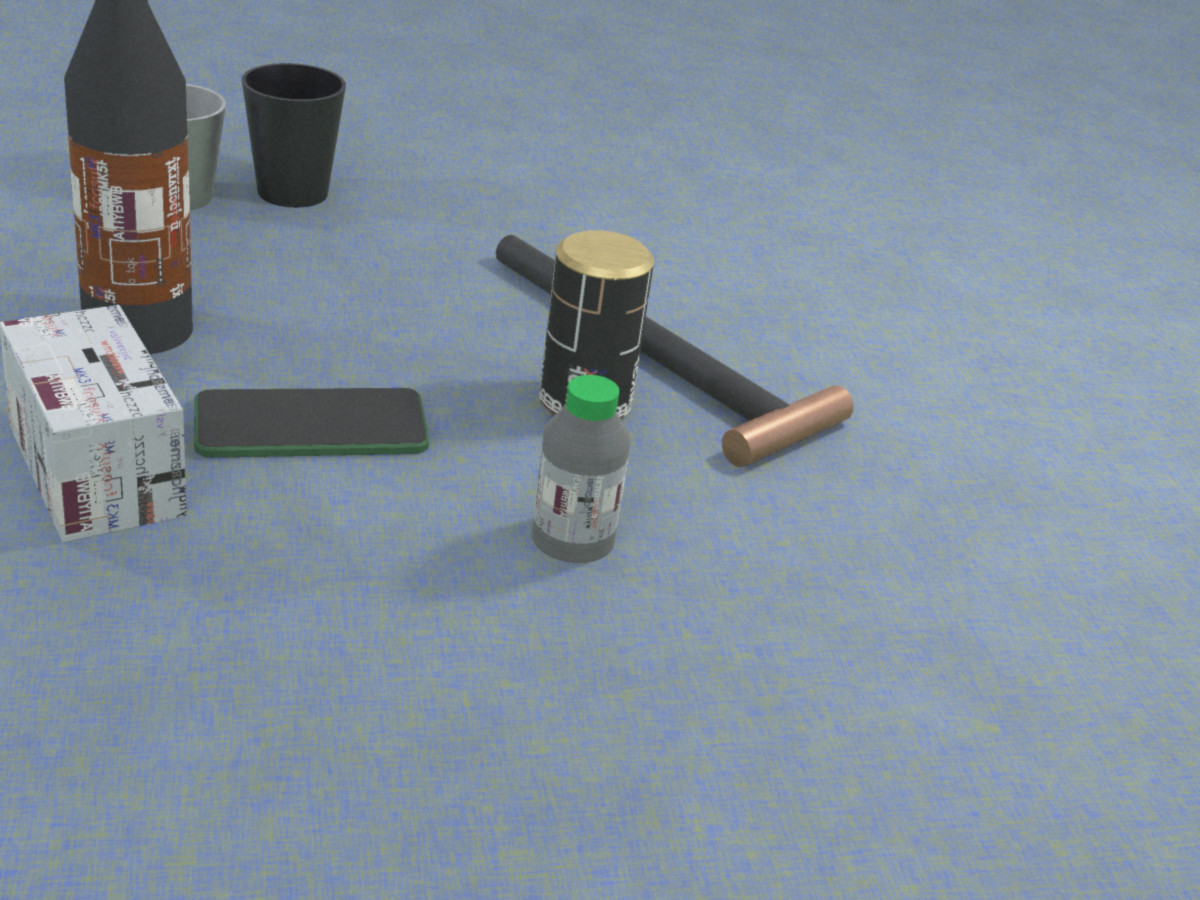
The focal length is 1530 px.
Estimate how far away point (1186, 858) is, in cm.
79.0
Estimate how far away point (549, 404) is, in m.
1.064
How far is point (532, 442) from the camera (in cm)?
103.9
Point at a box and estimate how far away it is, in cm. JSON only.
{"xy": [94, 421], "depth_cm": 86.1}
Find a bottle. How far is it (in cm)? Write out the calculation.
Position in the image: (581, 474)
Edges: (570, 562), (595, 375)
Apparent size = √((595 - 570)² + (562 - 375)²) = 189 px
Physical size ≈ 11.7 cm
Distance = focal length × physical size / apparent size = 1530 × 11.7 / 189 = 94.7 cm
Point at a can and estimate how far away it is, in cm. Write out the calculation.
Position in the image: (596, 314)
Edges: (548, 319), (643, 330)
Apparent size = √((643 - 548)² + (330 - 319)²) = 96 px
Physical size ≈ 6.4 cm
Distance = focal length × physical size / apparent size = 1530 × 6.4 / 96 = 102.0 cm
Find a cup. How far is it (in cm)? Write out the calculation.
Position in the image: (293, 130)
Edges: (294, 63), (294, 207)
Apparent size = 207 - 63 = 144 px
Physical size ≈ 12.3 cm
Distance = focal length × physical size / apparent size = 1530 × 12.3 / 144 = 130.7 cm
